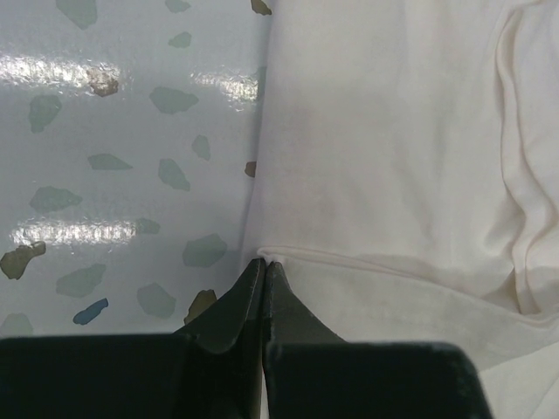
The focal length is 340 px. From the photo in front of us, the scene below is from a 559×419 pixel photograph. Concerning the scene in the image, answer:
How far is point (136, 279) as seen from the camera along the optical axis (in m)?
0.145

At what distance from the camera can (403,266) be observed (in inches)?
6.61

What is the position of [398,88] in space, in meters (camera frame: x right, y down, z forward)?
(0.049, -0.053, 0.146)

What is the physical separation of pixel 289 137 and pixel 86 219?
3.46 inches

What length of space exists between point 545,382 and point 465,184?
16.1 centimetres

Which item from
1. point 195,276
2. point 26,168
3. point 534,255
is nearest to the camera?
point 26,168

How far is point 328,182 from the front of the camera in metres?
0.150

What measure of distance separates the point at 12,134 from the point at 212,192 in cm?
7.3

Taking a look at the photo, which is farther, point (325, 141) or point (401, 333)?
point (401, 333)

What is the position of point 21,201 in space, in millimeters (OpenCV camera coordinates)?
(-99, -4, 126)

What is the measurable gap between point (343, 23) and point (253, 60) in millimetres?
39

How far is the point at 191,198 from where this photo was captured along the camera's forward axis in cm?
14.2

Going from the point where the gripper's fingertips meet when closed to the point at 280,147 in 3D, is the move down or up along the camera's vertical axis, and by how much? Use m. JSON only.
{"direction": "up", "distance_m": 0.052}

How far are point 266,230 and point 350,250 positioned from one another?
1.62 inches

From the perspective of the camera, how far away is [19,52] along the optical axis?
0.114 meters

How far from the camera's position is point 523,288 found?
185mm

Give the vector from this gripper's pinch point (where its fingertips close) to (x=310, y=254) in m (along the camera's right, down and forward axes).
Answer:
(0.020, -0.005, 0.008)

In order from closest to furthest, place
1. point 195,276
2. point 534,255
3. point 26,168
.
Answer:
1. point 26,168
2. point 195,276
3. point 534,255

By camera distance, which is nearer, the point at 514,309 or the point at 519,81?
the point at 519,81

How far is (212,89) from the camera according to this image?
0.133 metres

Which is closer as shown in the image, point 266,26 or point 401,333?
point 266,26

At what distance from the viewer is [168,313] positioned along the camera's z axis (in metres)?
0.153

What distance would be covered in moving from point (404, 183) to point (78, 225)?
14.0 centimetres

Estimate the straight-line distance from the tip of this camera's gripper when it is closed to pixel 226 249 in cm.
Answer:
2.0

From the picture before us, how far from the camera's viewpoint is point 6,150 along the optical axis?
12.1cm

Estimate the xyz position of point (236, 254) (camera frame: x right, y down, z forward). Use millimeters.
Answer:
(-22, 19, 153)

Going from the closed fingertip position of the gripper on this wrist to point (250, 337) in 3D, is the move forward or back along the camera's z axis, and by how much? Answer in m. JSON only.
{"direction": "back", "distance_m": 0.072}
